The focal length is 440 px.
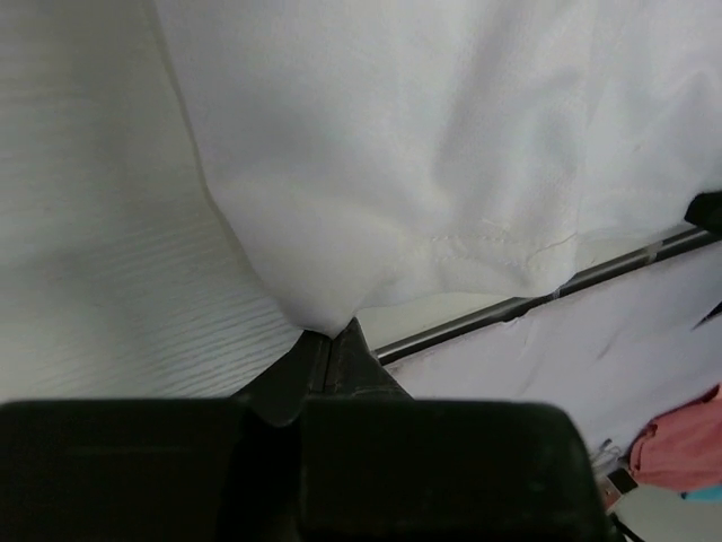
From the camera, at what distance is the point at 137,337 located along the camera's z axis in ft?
0.40

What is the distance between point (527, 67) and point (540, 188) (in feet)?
0.12

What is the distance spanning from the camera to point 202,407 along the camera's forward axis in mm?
34

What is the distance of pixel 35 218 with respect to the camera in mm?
91

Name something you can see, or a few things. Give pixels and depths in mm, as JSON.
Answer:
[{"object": "metal strip", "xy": [463, 325], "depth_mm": 189}]

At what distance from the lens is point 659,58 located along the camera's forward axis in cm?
13.4

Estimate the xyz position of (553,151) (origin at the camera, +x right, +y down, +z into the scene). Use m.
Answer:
(0.061, -0.037, 0.133)

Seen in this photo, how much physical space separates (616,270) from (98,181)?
8.78 inches

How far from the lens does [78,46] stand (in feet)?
0.25

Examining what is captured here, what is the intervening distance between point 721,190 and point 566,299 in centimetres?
7.6

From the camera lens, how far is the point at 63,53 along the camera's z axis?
76 mm

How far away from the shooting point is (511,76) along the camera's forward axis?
115 mm

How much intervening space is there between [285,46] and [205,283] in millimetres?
63

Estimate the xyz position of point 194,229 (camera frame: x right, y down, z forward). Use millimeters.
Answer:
(-39, -11, 108)

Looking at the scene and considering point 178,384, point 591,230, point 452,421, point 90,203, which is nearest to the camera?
point 452,421

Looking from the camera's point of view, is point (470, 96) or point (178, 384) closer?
point (470, 96)

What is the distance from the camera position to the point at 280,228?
0.387 feet
